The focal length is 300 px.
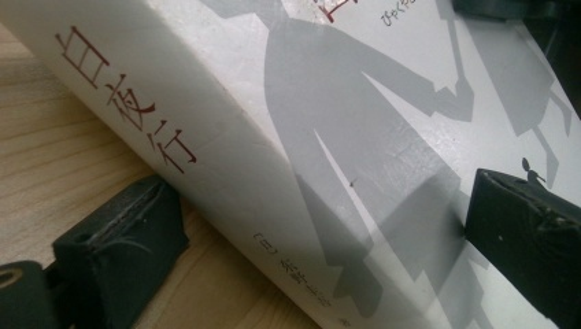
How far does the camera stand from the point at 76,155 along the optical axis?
9.1 centimetres

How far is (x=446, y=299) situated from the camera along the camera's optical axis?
74 millimetres

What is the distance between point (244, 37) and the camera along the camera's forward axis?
0.062m

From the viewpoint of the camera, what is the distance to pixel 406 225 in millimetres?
71

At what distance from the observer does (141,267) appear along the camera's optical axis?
6.4 cm

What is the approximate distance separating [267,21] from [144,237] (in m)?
0.055

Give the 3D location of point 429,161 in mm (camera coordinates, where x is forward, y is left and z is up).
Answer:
(81, -38, 1)

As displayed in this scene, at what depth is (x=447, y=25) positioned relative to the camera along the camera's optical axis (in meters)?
0.100

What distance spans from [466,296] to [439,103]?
2.15 inches

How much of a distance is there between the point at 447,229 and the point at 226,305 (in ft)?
0.227

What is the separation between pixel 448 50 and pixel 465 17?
0.021 meters

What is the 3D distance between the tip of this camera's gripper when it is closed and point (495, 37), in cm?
9.0

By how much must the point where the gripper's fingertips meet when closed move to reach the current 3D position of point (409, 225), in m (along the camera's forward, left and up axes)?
(-0.041, -0.018, -0.008)

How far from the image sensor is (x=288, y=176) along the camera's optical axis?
61 mm

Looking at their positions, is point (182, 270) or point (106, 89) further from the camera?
point (182, 270)

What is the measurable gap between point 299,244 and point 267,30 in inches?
1.88

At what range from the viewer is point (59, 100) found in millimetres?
97

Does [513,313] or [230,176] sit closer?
[230,176]

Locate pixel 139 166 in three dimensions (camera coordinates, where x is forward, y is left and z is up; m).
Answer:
(0.100, 0.051, -0.001)

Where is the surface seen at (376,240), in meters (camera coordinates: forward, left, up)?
(0.066, -0.019, -0.017)

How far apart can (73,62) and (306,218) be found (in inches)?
2.37

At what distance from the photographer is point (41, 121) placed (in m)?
0.090

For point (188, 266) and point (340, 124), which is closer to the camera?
point (340, 124)

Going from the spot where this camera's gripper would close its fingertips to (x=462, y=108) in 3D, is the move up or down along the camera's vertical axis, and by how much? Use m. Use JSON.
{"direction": "up", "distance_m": 0.024}

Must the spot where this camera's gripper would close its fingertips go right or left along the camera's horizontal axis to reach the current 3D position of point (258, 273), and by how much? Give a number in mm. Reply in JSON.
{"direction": "left", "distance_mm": 22}
